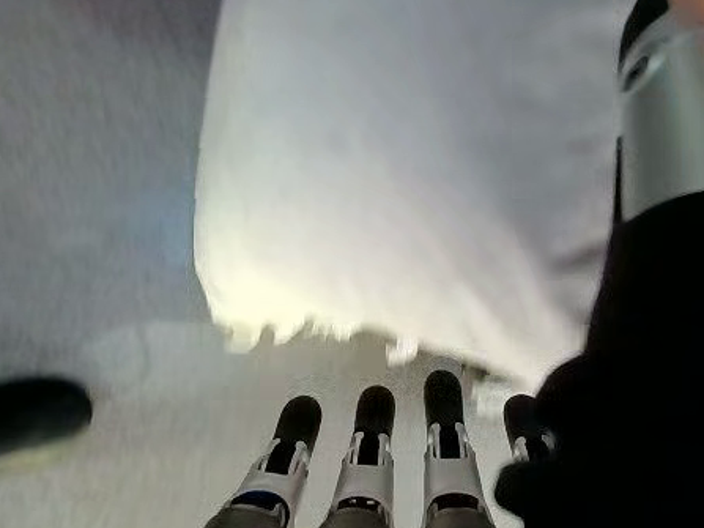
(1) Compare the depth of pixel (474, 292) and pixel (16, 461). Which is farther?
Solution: pixel (16, 461)
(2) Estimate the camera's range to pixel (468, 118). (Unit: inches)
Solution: 8.3 inches
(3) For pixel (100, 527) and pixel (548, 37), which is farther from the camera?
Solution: pixel (100, 527)
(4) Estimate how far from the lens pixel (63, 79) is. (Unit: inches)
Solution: 17.3 inches
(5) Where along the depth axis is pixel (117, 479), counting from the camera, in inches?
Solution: 17.5 inches
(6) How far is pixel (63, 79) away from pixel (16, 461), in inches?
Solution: 12.4 inches
